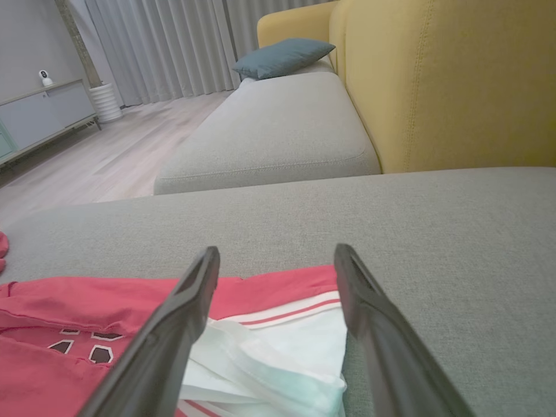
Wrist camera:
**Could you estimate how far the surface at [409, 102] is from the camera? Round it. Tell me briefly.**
About 0.5 m.

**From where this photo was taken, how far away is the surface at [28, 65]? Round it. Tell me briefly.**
2.6 m, roughly.

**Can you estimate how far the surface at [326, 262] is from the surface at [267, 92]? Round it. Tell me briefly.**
My estimate is 1.1 m.

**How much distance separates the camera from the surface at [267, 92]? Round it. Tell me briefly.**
It's roughly 1.2 m from the lens.

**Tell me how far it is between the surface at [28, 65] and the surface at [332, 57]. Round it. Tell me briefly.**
It's about 2.8 m.

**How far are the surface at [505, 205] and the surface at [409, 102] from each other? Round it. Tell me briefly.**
Best guess: 0.3 m.

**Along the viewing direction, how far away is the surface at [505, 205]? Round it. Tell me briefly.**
That's 0.3 m.

